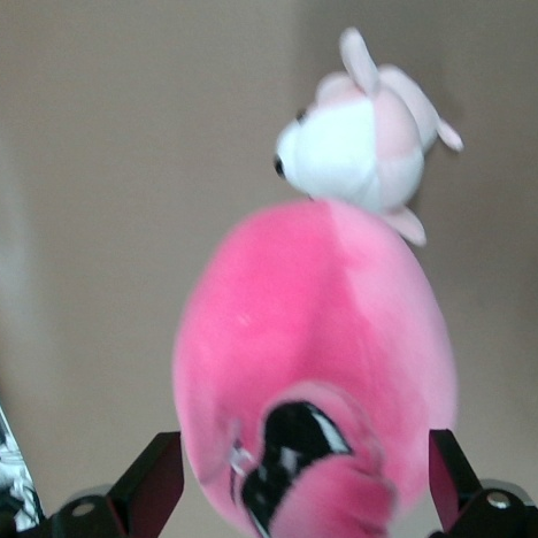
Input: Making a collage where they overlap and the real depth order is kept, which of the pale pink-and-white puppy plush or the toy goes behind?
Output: the pale pink-and-white puppy plush
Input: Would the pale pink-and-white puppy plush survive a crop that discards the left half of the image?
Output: yes
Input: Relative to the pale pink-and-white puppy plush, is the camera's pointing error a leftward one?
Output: yes
